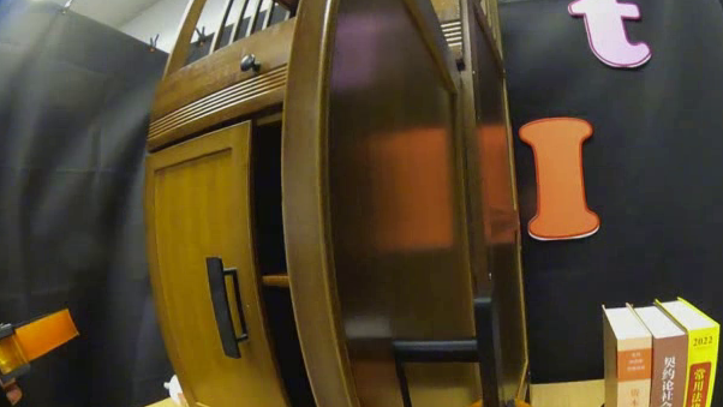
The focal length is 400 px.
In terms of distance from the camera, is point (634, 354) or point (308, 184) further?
point (634, 354)

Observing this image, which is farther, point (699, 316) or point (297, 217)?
point (699, 316)

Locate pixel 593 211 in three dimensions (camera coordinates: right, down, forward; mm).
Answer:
(537, 18, 779)

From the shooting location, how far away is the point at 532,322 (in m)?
0.823

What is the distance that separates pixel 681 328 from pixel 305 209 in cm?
45.4

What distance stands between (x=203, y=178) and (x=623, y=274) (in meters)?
0.902

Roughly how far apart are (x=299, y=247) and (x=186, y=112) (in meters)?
0.616

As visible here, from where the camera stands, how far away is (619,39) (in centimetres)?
76.7

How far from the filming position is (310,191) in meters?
0.095

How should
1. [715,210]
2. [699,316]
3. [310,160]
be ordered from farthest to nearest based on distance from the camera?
[715,210] > [699,316] > [310,160]

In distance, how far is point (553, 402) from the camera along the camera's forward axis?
2.192 ft

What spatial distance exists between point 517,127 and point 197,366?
90.6 cm

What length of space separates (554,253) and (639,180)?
29.6 cm

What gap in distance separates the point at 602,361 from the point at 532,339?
196 millimetres

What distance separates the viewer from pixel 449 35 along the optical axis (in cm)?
39.0

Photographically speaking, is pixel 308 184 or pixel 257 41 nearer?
pixel 308 184

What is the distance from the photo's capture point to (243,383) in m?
0.528

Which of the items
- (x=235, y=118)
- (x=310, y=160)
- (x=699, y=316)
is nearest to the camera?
(x=310, y=160)

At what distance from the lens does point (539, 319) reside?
81.6cm

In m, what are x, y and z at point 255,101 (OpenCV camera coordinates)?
(-0.157, -0.157, 0.511)

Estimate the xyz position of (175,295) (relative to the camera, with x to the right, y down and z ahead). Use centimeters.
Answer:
(-33.3, 16.4, 59.4)

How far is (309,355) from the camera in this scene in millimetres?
95

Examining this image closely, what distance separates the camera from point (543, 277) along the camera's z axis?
0.820 metres
